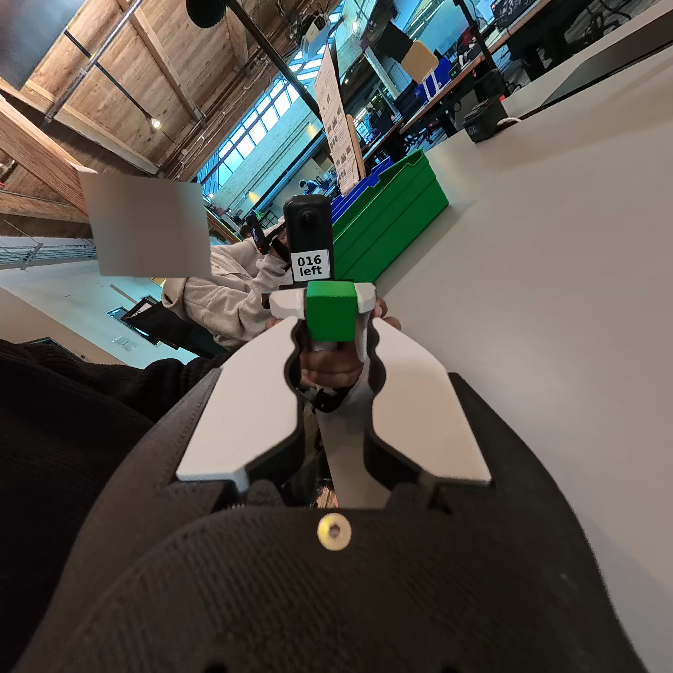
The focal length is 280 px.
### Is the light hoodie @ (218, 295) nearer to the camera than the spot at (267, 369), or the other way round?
spot at (267, 369)

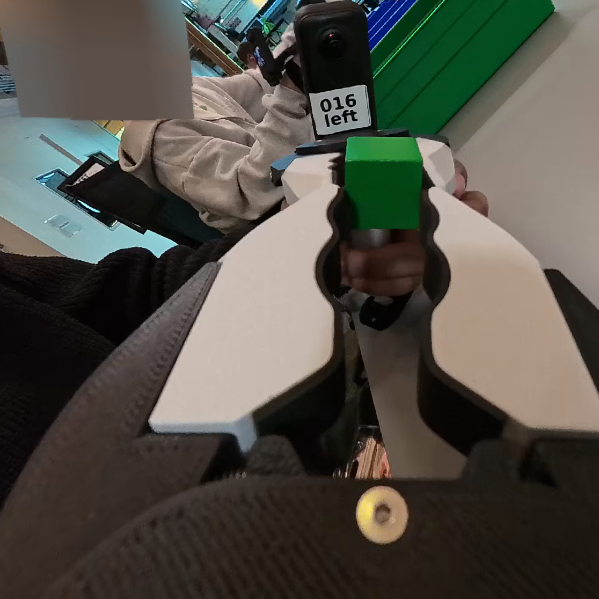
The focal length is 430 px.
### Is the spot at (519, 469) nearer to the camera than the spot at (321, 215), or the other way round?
spot at (519, 469)

